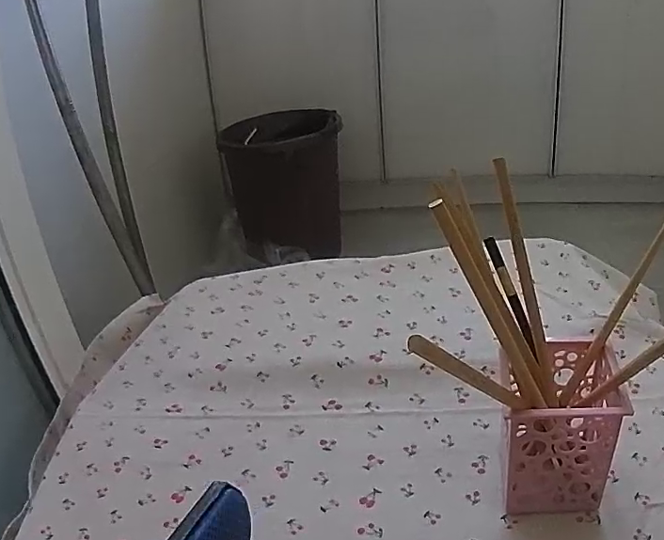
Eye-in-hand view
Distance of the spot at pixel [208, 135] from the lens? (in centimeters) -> 133.0 centimeters
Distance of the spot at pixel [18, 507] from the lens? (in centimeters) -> 46.9 centimeters
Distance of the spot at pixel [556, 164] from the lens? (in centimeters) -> 131.3 centimeters
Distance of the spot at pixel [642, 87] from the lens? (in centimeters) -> 117.3 centimeters
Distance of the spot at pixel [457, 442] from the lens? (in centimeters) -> 43.2 centimeters
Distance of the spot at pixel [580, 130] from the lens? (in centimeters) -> 126.0 centimeters
